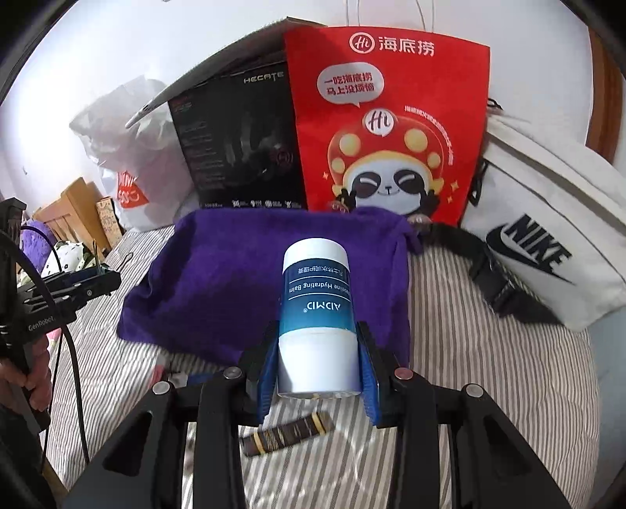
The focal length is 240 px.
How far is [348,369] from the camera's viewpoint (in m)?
0.087

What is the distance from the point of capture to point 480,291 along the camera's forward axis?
0.252m

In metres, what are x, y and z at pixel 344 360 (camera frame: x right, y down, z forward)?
(0.010, 0.036, 0.088)

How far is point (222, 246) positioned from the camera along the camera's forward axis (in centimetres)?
33.9

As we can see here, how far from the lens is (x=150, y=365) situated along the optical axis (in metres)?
0.222

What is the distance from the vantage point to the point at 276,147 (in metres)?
0.302

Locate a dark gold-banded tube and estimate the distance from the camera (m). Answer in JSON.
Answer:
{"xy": [288, 431], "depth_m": 0.169}

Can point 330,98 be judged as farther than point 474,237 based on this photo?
No

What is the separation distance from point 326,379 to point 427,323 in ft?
0.625

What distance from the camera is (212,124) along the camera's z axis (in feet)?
0.936

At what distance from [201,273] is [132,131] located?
10.38 inches

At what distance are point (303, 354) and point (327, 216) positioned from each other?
0.243 metres

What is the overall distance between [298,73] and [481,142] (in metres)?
0.228

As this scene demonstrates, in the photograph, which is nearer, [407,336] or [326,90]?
[407,336]

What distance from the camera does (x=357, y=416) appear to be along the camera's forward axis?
18.0 cm

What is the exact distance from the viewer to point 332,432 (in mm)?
172

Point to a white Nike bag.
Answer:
(548, 239)

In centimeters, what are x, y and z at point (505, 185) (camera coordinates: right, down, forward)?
(22.6, -9.8, 21.5)

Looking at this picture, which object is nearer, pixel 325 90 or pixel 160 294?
pixel 325 90
